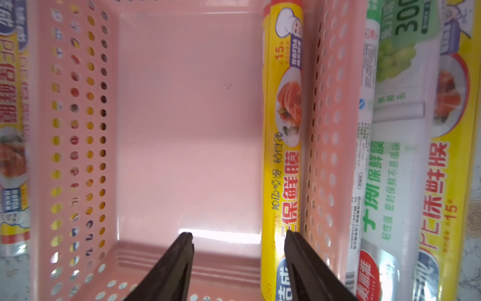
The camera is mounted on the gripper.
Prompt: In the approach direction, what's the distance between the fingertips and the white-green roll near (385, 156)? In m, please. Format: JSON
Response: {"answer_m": 0.071}

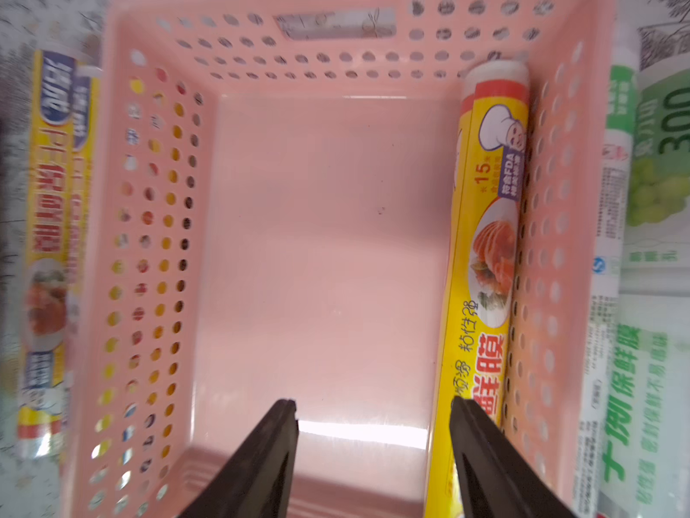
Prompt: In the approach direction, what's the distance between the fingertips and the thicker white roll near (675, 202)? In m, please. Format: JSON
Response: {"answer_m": 0.080}

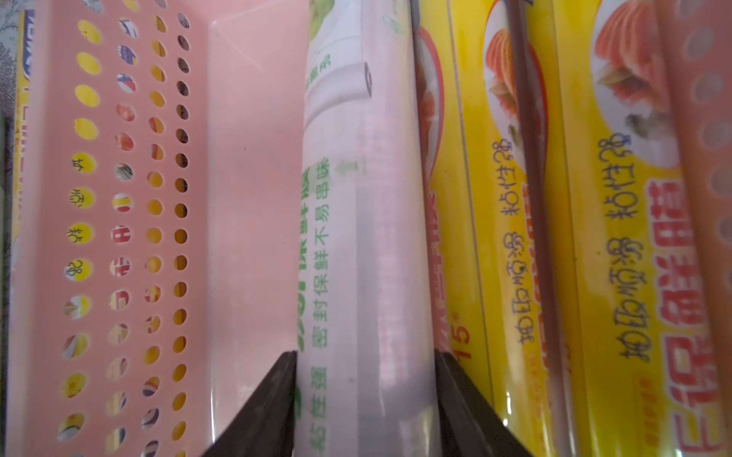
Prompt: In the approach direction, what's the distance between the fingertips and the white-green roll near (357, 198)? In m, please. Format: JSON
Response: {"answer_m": 0.020}

